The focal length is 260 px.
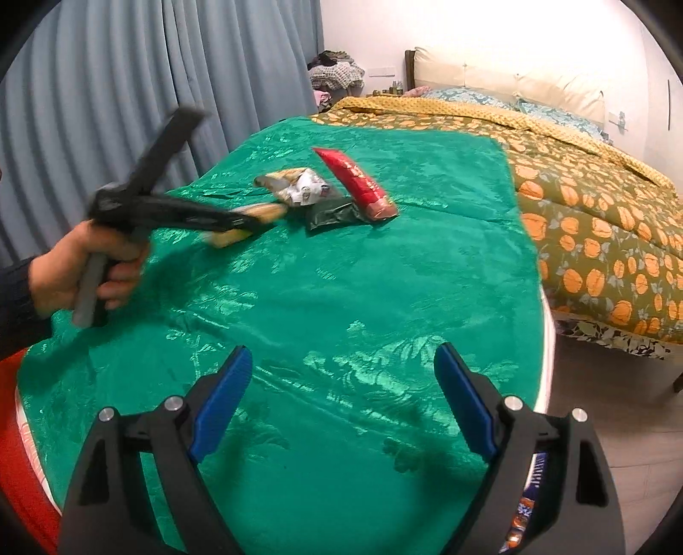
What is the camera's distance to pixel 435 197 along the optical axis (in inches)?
11.99

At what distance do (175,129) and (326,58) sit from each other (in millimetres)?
2425

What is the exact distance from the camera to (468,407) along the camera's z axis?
0.076 m

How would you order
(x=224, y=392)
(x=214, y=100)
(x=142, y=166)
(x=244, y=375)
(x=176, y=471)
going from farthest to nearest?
(x=214, y=100), (x=142, y=166), (x=244, y=375), (x=224, y=392), (x=176, y=471)

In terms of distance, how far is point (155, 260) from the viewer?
28.1 centimetres

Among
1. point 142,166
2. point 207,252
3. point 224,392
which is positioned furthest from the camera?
point 207,252

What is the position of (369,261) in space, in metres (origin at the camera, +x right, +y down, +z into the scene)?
(0.024, -0.018, 0.227)

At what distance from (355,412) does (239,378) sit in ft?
0.218

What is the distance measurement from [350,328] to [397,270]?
0.071 metres

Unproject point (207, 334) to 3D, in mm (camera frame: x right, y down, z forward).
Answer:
(-103, 40, 181)

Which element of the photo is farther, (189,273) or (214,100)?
(214,100)

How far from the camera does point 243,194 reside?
0.388 metres

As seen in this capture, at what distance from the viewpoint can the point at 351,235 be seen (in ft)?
0.861

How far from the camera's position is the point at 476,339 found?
0.499 ft

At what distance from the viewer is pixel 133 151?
858 mm

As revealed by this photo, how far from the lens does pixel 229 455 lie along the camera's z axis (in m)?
0.114

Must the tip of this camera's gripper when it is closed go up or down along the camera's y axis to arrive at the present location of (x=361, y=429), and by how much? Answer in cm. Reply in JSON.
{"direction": "down", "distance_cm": 4.0}

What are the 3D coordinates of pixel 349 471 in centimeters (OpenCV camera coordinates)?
(0.4, 9.3, 10.5)

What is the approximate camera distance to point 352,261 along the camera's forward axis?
230 mm

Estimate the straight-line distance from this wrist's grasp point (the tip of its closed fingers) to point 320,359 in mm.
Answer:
34

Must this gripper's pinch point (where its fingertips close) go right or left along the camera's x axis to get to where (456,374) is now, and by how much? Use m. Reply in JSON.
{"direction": "right", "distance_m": 0.043}

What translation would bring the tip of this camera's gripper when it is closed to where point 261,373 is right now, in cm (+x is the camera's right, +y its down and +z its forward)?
(-5.1, 2.1, 2.5)

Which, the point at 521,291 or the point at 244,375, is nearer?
the point at 244,375

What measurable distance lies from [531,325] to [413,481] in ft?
0.416

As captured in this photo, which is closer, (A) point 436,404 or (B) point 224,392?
(B) point 224,392

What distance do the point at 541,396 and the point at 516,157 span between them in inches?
20.08

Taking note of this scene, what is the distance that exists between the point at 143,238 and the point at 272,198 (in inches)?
8.48
